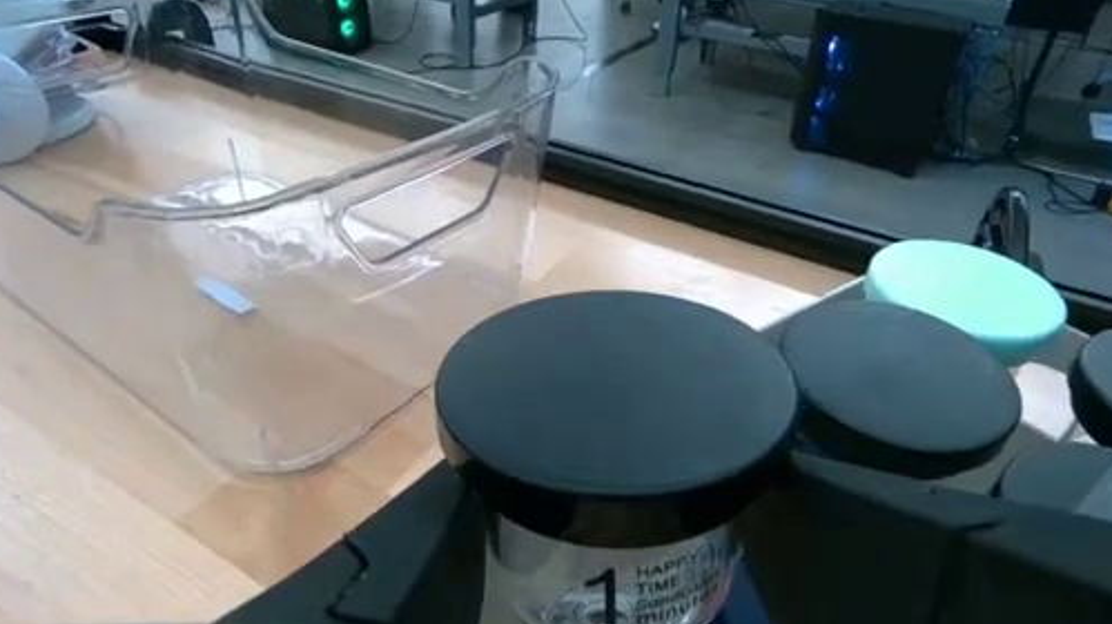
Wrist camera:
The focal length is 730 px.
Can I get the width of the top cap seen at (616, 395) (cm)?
Around 4 cm, I'd say.

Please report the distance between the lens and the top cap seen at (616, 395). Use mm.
Maybe 91 mm.

